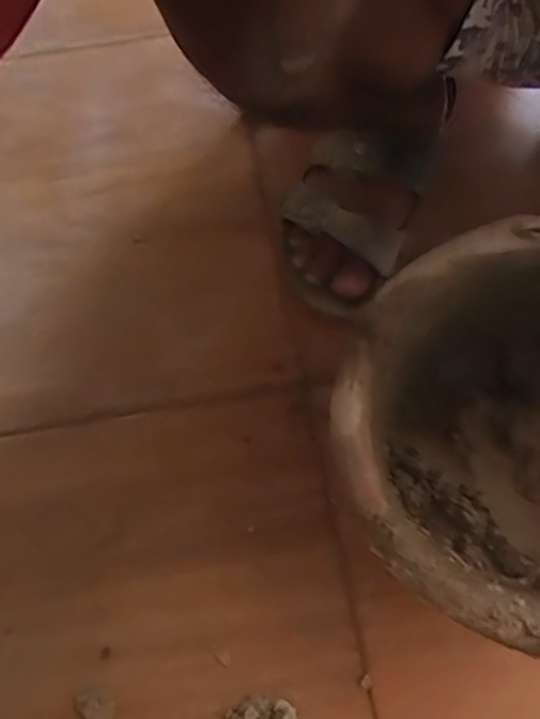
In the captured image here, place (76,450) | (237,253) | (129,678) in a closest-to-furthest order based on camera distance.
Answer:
(129,678), (76,450), (237,253)

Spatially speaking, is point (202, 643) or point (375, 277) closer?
point (202, 643)

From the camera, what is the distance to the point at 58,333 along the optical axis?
1.855 feet

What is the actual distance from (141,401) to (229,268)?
0.14 meters

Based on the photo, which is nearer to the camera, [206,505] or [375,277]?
[206,505]

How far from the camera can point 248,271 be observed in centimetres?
57.9

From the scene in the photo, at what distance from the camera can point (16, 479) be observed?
0.52m

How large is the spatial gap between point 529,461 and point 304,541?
7.00 inches

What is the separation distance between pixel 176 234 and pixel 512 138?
0.34m

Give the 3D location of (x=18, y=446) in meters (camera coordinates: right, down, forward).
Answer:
(-0.205, 0.071, 0.527)

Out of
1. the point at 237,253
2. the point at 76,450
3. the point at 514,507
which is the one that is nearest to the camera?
the point at 514,507

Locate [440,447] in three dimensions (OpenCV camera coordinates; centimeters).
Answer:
(11.4, 6.0, 44.3)

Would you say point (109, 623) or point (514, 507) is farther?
point (109, 623)

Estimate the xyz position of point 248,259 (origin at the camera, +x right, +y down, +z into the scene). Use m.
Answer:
(-0.019, -0.089, 0.584)

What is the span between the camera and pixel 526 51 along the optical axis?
474 millimetres

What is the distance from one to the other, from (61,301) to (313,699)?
1.261ft

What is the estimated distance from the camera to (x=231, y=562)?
501 mm

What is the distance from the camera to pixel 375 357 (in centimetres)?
40.2

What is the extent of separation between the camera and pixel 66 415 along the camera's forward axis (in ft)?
1.76

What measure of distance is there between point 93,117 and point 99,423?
301mm

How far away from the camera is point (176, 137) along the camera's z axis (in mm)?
636

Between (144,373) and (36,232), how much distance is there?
0.18m

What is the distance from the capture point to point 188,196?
24.21 inches
